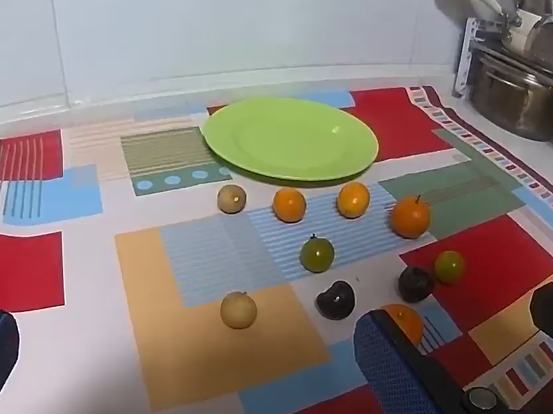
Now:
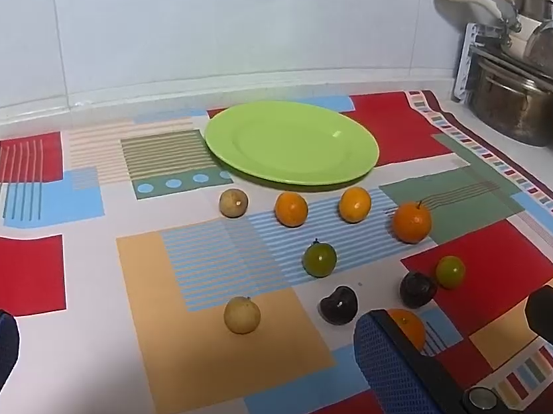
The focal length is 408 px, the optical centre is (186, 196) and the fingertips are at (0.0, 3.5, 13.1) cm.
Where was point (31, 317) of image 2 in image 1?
[30, 313]
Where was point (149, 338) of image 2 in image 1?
[145, 333]
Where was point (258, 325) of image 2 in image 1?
[254, 320]
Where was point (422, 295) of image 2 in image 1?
[420, 290]
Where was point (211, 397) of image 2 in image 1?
[206, 391]
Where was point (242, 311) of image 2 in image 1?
[238, 306]
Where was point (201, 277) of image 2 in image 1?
[199, 272]
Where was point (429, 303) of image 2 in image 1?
[427, 298]
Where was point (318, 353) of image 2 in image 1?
[314, 348]
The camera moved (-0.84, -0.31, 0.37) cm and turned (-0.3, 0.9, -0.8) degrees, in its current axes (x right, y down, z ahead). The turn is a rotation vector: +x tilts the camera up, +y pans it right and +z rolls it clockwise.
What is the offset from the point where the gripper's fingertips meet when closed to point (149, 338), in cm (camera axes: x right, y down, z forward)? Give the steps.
In image 1: (145, 333)
Lens distortion: small
Without the rotation = (145, 333) rotated by (0.3, -0.9, 0.8) degrees = (137, 330)
Parallax in x = 137 - 149 = -12 px
Pixels from centre = 137 - 186 = -49 px
Depth = (focal length × move right - pixels from centre × move ahead) / parallax = (408 × (-0.84) - (-49) × 0.37) / (-12) = (-342.72 - (-18.13)) / (-12) = -324.59 / (-12) = 27.0 cm
Right of the camera ≈ -2.6 cm
Down from the camera ≈ 9.8 cm
From the fingertips = (right, down, depth) - fingertips = (-2.6, 9.8, 27.0) - (0.0, 3.5, 13.1) = (-2.6, 6.3, 13.9) cm
Between the fingers? no
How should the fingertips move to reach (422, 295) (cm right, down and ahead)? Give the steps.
In image 1: (420, 290)
Lens distortion: too large to triangulate
Depth ≈ 27.6 cm
Right of the camera ≈ 18.5 cm
Down from the camera ≈ 7.7 cm
From the fingertips = (right, down, depth) - fingertips = (18.5, 7.7, 27.6) - (0.0, 3.5, 13.1) = (18.5, 4.2, 14.5) cm
Between the fingers? no
